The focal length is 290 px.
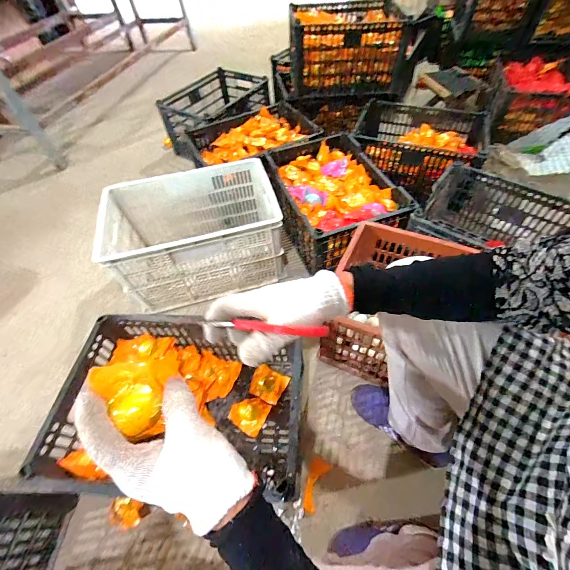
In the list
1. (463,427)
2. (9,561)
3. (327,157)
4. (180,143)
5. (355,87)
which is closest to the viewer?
(463,427)

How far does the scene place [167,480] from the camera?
236 mm

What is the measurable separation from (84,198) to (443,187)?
57.69 inches

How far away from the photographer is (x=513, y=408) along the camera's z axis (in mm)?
351

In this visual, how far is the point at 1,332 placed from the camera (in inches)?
36.76

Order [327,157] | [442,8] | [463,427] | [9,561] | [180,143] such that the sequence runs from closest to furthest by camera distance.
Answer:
[463,427] → [9,561] → [327,157] → [180,143] → [442,8]

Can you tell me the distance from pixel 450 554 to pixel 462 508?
0.048 m

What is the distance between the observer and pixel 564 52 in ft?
3.879

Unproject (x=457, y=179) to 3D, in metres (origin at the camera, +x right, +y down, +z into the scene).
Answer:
(0.543, -0.334, 0.899)

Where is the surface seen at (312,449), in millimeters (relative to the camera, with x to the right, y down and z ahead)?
(62, 368, 663)

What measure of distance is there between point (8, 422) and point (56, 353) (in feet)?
0.637

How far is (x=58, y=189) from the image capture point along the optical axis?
1.343 meters

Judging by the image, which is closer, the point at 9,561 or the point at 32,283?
the point at 9,561

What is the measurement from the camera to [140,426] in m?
0.262

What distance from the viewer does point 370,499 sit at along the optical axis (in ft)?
2.012

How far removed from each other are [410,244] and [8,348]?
1.178 metres

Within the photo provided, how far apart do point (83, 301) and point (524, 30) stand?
2193mm

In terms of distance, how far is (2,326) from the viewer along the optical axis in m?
0.945

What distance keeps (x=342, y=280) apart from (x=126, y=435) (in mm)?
241

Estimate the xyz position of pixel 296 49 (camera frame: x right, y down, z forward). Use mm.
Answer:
(46, -901, 1108)

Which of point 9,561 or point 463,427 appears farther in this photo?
point 9,561

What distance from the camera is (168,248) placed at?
73.0 cm
